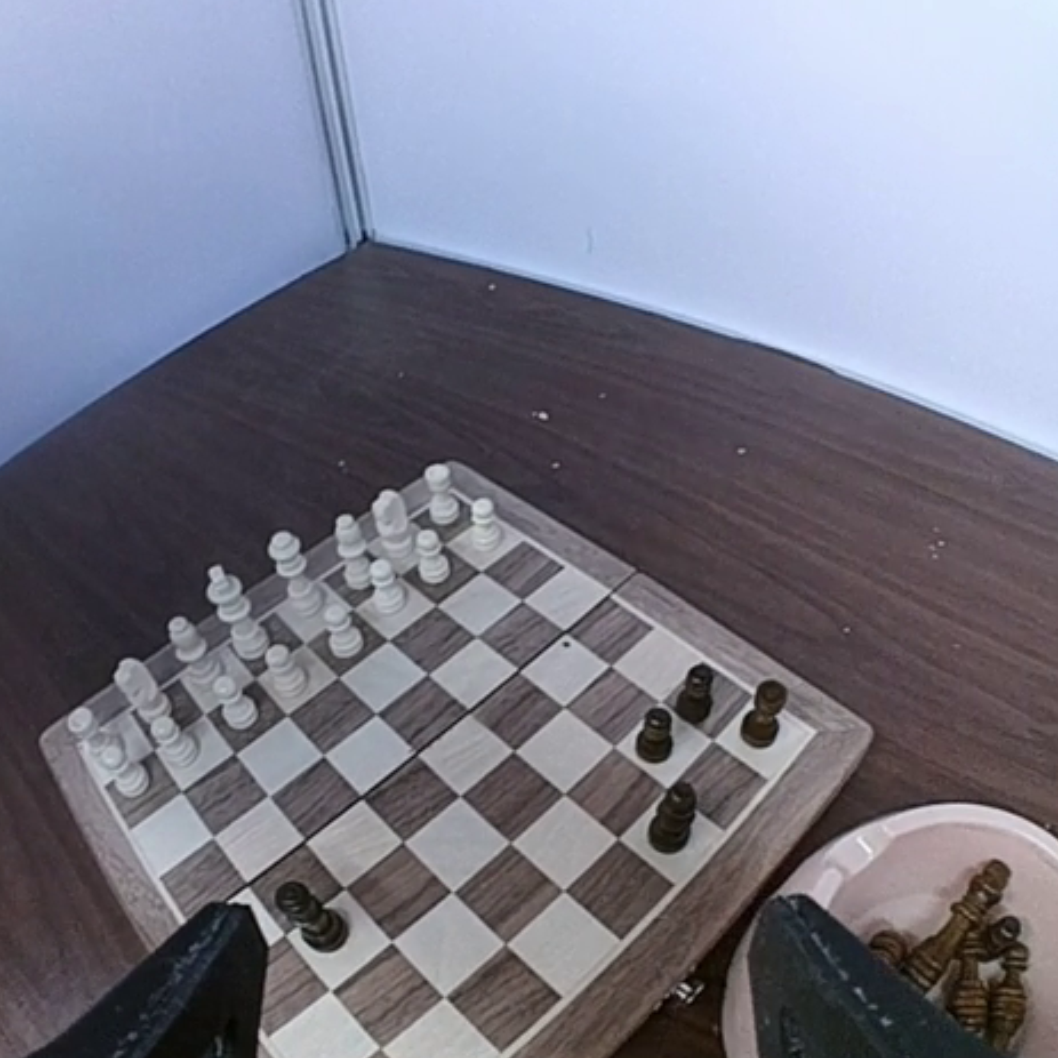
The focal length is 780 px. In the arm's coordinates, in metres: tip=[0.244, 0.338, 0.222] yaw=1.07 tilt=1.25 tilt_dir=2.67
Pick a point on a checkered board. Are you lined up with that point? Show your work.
Checkered board: pixel (451, 784)
Spot straight below the gripper: below the image
Offset right in the image ≈ -0.041 m
Offset up in the image ≈ 0.129 m
Image right, in the arm's axes = (cos(yaw), sin(yaw)) = (cos(1.07), sin(1.07)) = (0.480, 0.877)
Image up, in the arm's axes = (-sin(yaw), cos(yaw)) = (-0.877, 0.480)
Move = offset right × image right + offset up × image up = -0.041 × (0.480, 0.877) + 0.129 × (-0.877, 0.480) = (-0.133, 0.026) m
Goal = tip + move = (0.244, 0.338) + (-0.133, 0.026) = (0.111, 0.364) m
Distance to move = √((-0.133)² + 0.026²) = 0.136 m
Lined up (within 0.02 m)? 0.136 ≥ 0.02, so no
